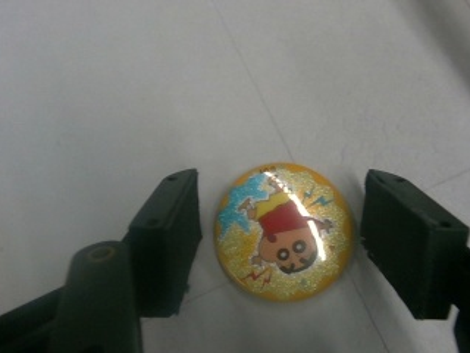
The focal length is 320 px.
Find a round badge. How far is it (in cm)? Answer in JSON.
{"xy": [282, 224], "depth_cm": 10.1}
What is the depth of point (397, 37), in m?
0.12
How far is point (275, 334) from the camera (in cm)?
10.0
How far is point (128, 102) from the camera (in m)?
0.12
